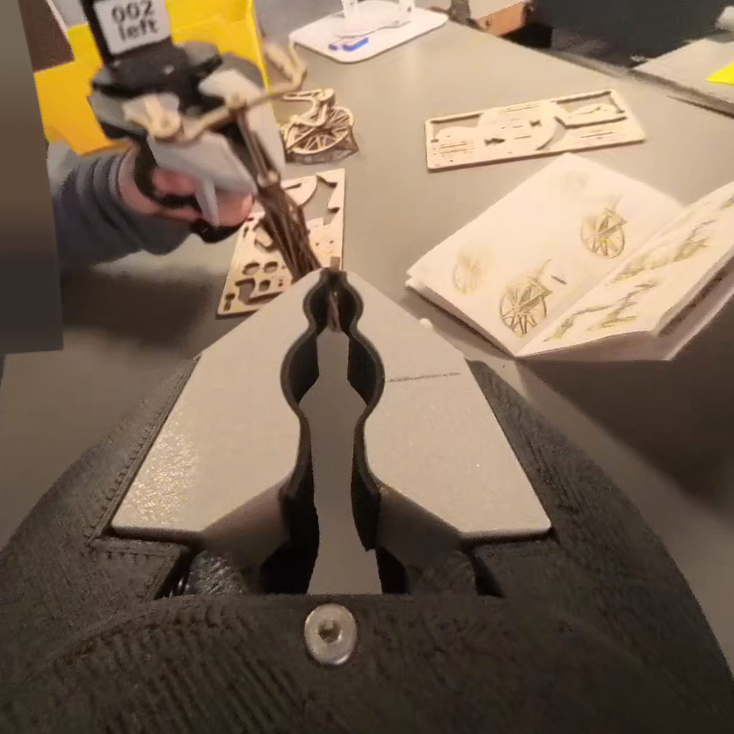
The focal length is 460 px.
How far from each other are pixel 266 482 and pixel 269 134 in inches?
6.98

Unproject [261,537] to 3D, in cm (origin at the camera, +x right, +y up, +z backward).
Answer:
(-1.7, -2.5, -7.2)

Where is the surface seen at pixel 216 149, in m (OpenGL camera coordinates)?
(-0.066, 0.096, -0.185)

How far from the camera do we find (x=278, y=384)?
0.295 ft

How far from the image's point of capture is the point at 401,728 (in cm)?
4.8

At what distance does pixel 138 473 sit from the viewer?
7.2cm

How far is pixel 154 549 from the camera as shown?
6.4 centimetres

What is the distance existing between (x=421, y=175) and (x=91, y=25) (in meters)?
0.255

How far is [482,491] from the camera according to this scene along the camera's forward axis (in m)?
0.074

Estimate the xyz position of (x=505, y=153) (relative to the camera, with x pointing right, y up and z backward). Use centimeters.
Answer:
(11.4, 18.0, -37.2)

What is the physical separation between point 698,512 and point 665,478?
1.6 centimetres

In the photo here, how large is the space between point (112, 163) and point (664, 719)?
0.351 metres

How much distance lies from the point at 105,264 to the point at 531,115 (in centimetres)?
40.6

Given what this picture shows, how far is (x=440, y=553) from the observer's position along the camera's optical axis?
0.227ft

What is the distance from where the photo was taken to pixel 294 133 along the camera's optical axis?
17.41 inches

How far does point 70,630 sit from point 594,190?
352 millimetres

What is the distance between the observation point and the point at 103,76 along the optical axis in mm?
228

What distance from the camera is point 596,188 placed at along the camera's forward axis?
311 mm
